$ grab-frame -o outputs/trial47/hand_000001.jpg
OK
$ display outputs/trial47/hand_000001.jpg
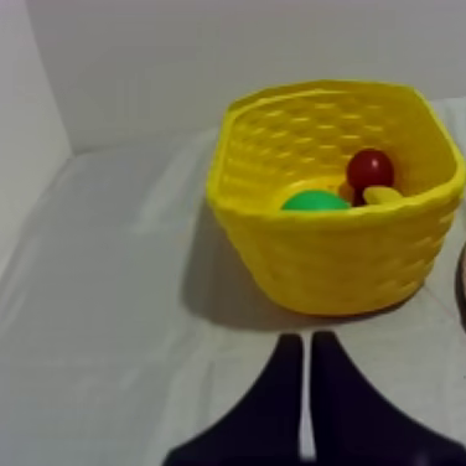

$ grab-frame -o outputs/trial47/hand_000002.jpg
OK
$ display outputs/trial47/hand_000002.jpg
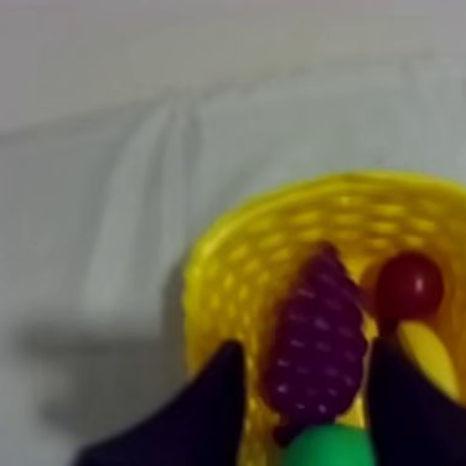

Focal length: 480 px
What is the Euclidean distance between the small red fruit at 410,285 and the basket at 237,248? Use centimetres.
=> 11.9 cm
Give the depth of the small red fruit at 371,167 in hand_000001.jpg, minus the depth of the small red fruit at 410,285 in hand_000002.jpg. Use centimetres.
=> 15.0 cm
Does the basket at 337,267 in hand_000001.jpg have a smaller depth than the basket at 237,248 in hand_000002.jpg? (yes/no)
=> no
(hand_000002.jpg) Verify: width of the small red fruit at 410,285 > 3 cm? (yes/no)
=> yes
